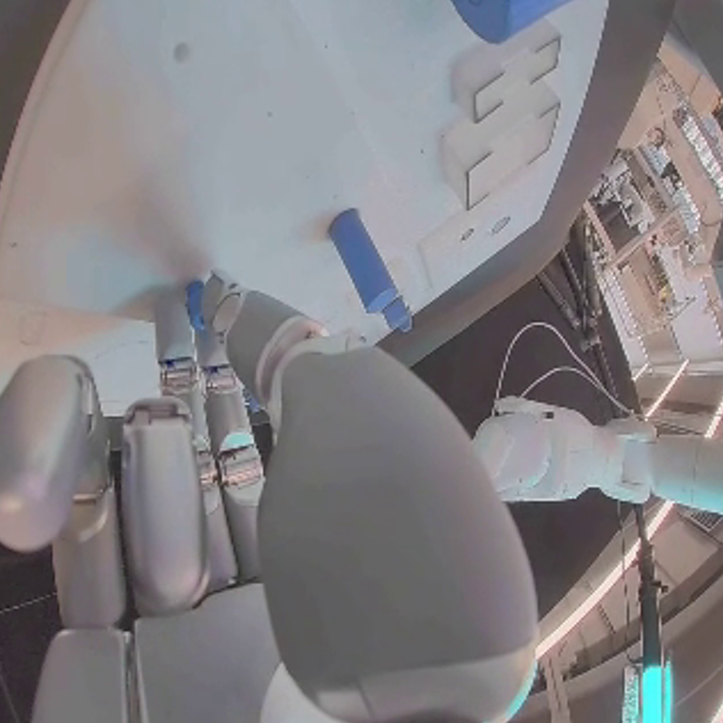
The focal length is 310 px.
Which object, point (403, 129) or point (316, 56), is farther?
point (403, 129)

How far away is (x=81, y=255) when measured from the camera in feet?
0.266

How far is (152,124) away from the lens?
6.9 centimetres

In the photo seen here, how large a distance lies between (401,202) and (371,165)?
0.041 metres

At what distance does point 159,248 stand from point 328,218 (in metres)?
0.086

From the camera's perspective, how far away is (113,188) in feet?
0.244

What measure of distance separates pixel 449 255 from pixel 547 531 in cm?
100.0

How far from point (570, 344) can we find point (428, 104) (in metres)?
0.785

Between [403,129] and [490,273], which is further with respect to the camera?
[490,273]

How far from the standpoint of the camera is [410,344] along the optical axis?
555 millimetres

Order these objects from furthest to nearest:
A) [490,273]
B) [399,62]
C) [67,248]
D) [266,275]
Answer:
[490,273]
[266,275]
[399,62]
[67,248]

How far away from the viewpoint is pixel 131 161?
0.238 feet

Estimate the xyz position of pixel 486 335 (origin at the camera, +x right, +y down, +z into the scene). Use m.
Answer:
(0.314, -0.055, 0.760)

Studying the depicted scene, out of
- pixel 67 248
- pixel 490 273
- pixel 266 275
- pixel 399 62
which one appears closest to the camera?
pixel 67 248

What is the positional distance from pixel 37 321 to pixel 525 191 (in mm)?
355

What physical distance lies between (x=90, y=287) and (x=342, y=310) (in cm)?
18.9

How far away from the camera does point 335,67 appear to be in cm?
9.2

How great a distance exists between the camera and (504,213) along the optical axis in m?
0.267

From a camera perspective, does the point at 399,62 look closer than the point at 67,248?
No

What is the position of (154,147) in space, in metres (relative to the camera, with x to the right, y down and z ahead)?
(-0.062, -0.057, 0.075)

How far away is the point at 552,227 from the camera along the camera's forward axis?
443 mm

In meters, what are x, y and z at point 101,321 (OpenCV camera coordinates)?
(-0.126, -0.019, 0.116)

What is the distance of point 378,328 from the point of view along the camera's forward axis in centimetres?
34.8
